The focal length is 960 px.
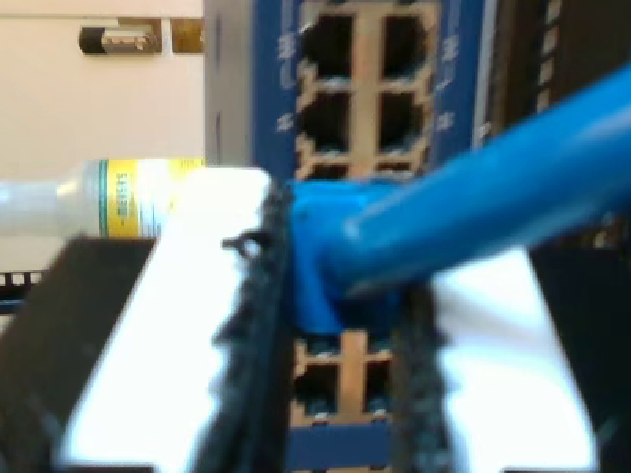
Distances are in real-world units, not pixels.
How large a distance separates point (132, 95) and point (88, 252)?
2.46m

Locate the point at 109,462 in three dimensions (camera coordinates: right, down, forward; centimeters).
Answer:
(-1.3, 1.5, 6.3)

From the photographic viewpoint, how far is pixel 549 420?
66 millimetres

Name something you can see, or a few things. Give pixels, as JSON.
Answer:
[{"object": "cable", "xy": [597, 146]}]

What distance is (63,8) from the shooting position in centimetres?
240.1

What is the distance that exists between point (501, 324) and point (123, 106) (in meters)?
2.48

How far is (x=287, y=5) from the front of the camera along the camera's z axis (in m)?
0.17

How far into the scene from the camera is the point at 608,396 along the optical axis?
6.9 centimetres

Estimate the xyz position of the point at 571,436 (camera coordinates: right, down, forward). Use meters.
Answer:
(0.017, 0.014, 0.065)

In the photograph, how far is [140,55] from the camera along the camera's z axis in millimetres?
2465

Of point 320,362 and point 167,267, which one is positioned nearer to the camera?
point 167,267

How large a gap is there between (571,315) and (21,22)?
8.150 feet

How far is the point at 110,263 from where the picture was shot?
0.290ft

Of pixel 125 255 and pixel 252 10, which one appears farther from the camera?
pixel 252 10

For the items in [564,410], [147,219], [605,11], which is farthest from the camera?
[147,219]

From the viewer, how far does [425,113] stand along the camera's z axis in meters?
0.18

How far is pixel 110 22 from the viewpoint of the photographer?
2.43 m

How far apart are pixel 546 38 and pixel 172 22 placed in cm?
238.4
